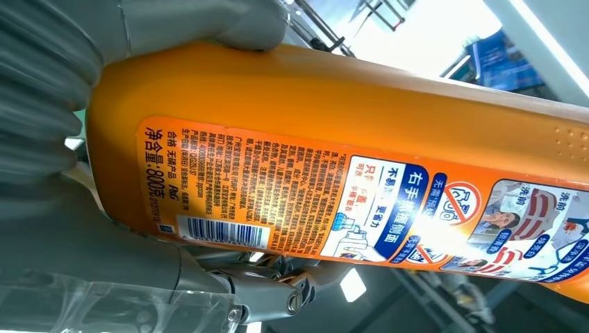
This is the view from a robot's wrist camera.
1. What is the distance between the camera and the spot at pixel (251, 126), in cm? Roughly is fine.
9
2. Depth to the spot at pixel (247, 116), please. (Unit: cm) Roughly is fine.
9
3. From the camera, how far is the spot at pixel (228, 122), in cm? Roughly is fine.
9
